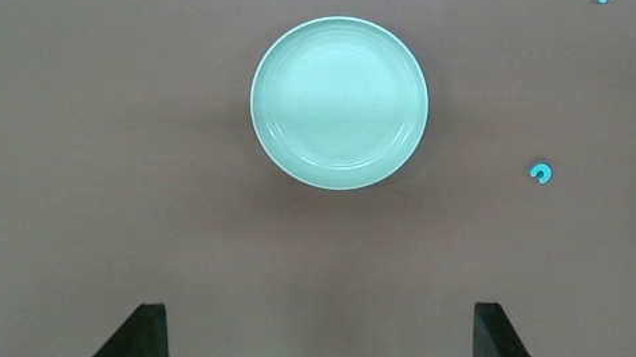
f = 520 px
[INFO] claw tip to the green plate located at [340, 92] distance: 17.3 inches
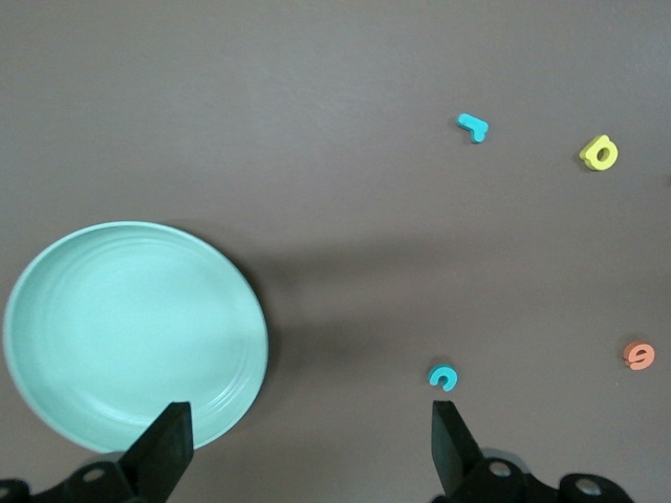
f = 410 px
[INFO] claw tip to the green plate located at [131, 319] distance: 9.1 inches
